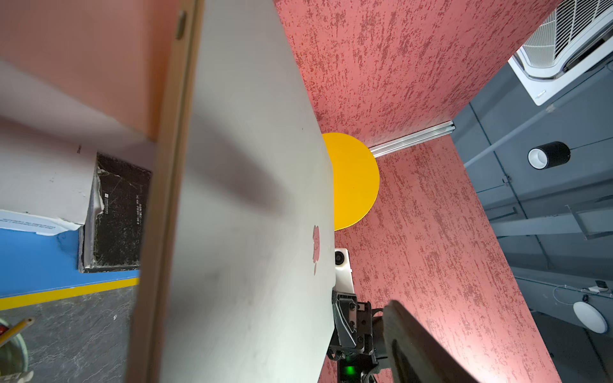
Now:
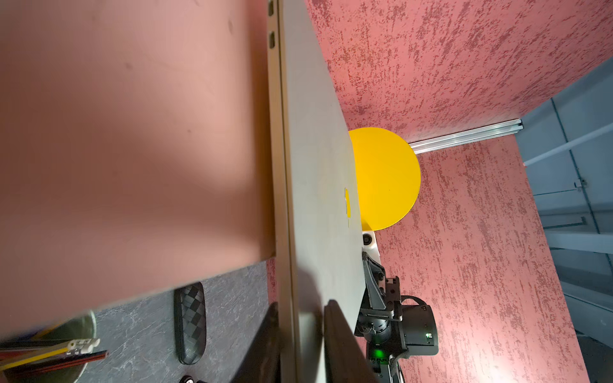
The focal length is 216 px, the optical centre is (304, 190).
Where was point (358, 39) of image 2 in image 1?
[308, 44]
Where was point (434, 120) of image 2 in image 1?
[383, 124]
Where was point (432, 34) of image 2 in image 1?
[370, 40]
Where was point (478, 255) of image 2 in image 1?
[438, 243]
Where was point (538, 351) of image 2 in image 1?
[499, 322]
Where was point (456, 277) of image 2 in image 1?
[422, 267]
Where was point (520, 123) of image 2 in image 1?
[452, 124]
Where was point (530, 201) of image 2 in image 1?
[471, 189]
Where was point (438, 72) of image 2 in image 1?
[381, 77]
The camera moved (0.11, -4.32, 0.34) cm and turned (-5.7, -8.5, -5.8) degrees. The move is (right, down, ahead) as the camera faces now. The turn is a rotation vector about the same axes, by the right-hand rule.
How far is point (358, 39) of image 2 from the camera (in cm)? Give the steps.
Same point in image 1: (308, 44)
Lens distortion: small, but non-square pixels can throw off triangulation
Depth by eye ≈ 31.1 cm
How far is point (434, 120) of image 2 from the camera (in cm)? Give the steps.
Same point in image 1: (383, 124)
Lens distortion: small
Corrected for the turn = (383, 124) rotated by (5.7, 8.5, 5.8) degrees = (434, 105)
Disparity in y = 105 − 120 = -15 px
Pixels from centre = 105 − 190 = -85 px
Depth = (focal length × move down − pixels from centre × move ahead) ÷ disparity = (216 × (-4.32) − (-85) × 0.34) ÷ (-15) = (-933.12 − (-28.9)) ÷ (-15) = -904.22 ÷ (-15) = 60.3 cm
